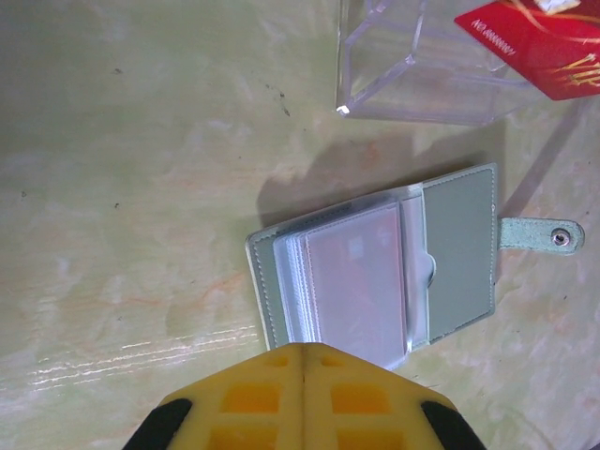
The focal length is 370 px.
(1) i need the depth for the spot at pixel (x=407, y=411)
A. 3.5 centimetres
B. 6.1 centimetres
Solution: B.
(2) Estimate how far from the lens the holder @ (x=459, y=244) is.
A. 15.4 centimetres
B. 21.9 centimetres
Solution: B.
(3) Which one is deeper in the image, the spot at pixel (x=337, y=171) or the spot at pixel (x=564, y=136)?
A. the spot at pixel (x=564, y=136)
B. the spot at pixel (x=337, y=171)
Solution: A.
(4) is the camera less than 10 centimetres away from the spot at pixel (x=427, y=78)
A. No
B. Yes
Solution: A.
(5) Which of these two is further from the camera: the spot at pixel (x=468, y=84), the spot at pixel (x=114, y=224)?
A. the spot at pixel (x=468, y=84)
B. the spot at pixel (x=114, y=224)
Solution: A.
